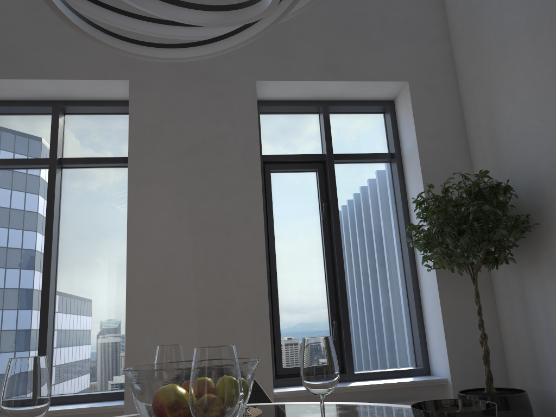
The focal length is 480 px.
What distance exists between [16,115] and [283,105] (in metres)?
2.28

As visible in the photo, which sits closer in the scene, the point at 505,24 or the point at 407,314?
the point at 505,24

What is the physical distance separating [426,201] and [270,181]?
1.35 m

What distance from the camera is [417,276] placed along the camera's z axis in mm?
4020

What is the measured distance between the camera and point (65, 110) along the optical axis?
4091 mm

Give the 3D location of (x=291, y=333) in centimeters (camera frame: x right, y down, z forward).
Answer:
(11, 101, 390)

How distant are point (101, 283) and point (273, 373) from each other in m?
1.53

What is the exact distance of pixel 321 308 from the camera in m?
3.98

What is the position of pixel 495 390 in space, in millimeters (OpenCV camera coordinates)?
(1389, 1164, 3076)

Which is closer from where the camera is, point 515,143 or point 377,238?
point 515,143

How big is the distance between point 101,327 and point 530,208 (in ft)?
10.7

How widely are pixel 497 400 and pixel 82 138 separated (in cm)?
366

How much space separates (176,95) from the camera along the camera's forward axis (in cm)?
381

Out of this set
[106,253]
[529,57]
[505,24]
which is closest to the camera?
[529,57]

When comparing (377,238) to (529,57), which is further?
(377,238)

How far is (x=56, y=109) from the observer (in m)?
4.01

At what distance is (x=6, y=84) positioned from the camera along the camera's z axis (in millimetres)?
3745

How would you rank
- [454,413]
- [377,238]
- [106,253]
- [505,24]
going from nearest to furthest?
[454,413]
[505,24]
[106,253]
[377,238]

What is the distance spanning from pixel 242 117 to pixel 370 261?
5.31 feet

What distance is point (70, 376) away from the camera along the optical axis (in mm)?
3623

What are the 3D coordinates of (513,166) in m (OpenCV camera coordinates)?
(1.68, -0.30, 3.43)

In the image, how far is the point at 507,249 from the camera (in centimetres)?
313

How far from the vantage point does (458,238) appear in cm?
311
